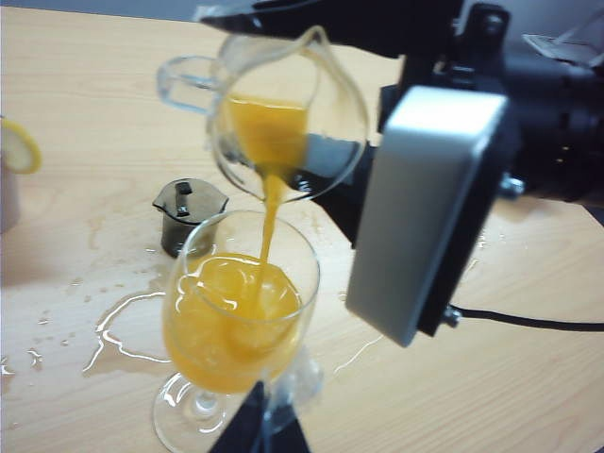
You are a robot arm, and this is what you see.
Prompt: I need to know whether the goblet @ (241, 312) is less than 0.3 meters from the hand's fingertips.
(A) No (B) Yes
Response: B

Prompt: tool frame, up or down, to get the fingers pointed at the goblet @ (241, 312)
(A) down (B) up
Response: A

